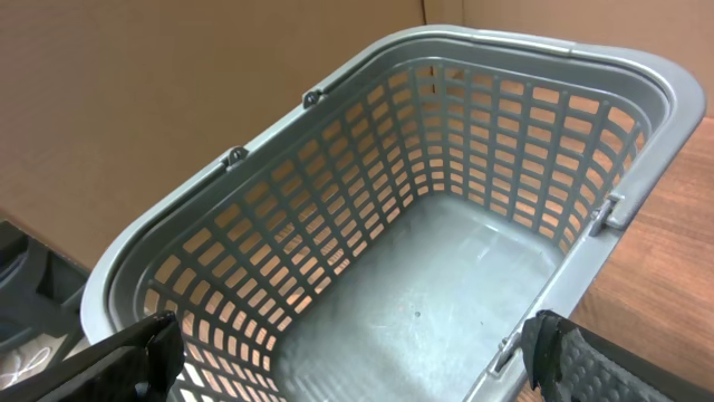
**Question:** sideways move needed to align with the grey basket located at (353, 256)? Answer in millimeters.
**Answer:** left 7 mm

**Question:** Along the gripper's forward direction, how far do the fingertips have left to the grey basket?
A. 78 mm B. 781 mm C. 362 mm D. 168 mm
**Answer:** C

